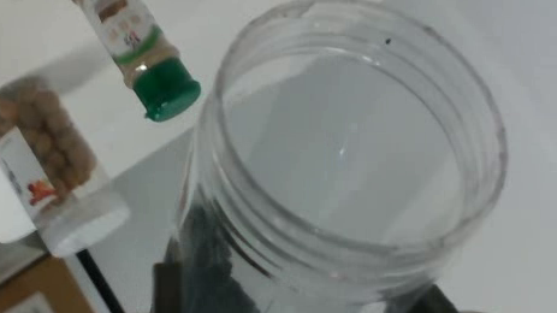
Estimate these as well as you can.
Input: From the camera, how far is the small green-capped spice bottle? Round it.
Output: The camera is 43 cm from the small green-capped spice bottle.
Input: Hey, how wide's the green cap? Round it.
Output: My estimate is 3 cm.
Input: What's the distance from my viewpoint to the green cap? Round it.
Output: Roughly 42 cm from the viewpoint.
